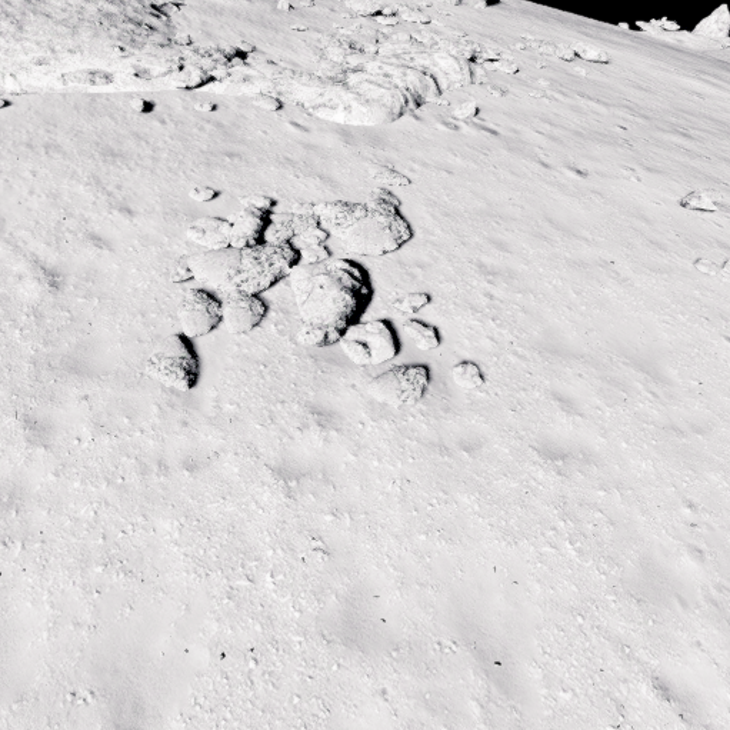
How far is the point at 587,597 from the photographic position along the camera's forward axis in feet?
20.2

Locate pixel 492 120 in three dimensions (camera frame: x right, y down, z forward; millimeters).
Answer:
(3973, -7708, 15409)

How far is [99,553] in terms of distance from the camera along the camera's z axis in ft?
17.9

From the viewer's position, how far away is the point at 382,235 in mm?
9953

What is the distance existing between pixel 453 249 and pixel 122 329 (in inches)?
275

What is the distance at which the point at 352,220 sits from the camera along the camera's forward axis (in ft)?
33.3

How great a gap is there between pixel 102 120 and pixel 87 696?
12.9 meters

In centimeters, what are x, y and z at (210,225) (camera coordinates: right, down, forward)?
(-320, -285, 941)

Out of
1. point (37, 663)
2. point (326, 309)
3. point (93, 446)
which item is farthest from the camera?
point (326, 309)

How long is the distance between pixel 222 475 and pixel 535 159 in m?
12.6

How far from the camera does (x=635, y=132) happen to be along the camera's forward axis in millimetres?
16411

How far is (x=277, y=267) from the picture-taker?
8.88m

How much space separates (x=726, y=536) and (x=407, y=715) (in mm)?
5454

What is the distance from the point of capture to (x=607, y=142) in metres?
15.5

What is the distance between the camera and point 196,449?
6.51m

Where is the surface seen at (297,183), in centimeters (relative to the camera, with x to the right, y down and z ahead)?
(-166, -435, 1127)

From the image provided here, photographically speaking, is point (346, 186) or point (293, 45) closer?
point (346, 186)

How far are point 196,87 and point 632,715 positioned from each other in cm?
1696

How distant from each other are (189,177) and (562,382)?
925cm

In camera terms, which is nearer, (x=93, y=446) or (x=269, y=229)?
(x=93, y=446)

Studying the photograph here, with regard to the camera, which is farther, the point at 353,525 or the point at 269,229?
the point at 269,229

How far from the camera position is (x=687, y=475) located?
761 cm

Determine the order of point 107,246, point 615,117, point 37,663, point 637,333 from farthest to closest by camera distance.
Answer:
point 615,117 → point 637,333 → point 107,246 → point 37,663
